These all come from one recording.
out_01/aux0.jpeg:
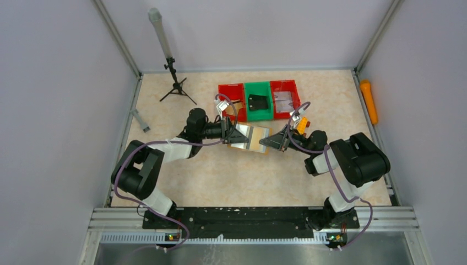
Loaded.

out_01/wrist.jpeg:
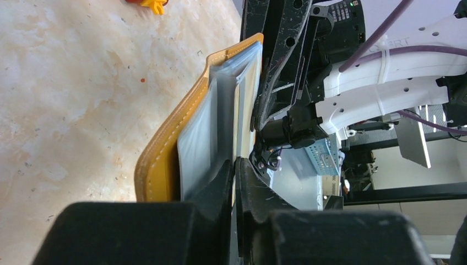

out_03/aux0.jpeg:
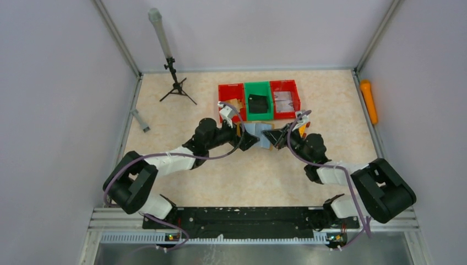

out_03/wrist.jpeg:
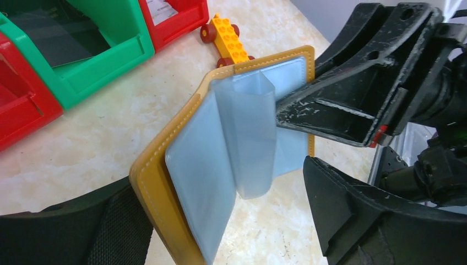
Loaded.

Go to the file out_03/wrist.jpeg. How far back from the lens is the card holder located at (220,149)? I'd say 142 millimeters.
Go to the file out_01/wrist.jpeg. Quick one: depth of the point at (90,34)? Maybe 243 millimeters.
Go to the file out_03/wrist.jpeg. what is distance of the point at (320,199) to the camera 121 millimeters from the camera.
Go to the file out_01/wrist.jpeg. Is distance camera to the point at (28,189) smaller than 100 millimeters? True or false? False.
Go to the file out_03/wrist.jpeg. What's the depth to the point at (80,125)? Roughly 245 millimeters from the viewpoint.
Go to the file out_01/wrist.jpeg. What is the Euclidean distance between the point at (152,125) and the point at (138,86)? Looks like 49 millimeters.
